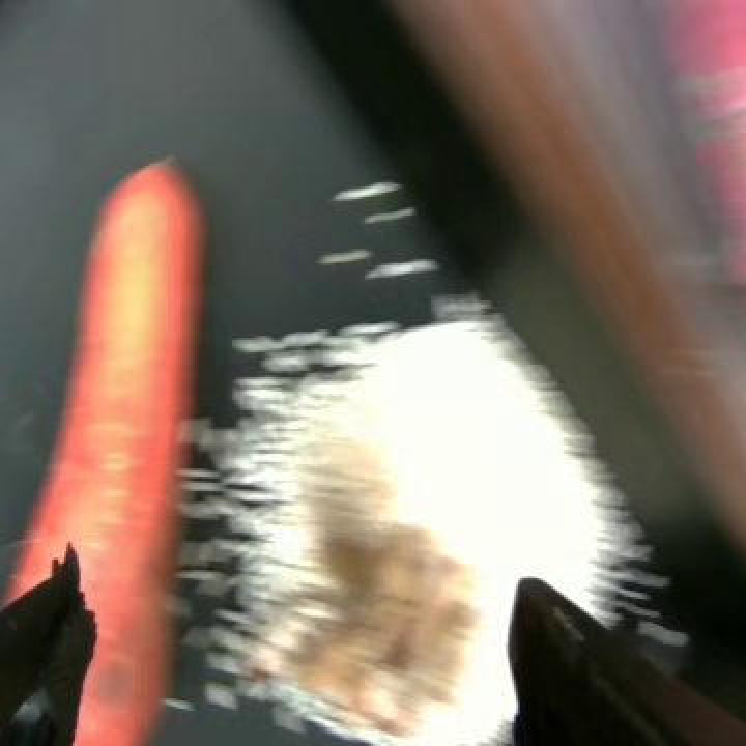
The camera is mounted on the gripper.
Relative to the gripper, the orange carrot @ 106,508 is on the left.
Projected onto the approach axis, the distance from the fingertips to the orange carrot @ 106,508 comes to 5.4 cm.
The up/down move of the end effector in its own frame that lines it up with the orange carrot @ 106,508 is 2.3 cm down.
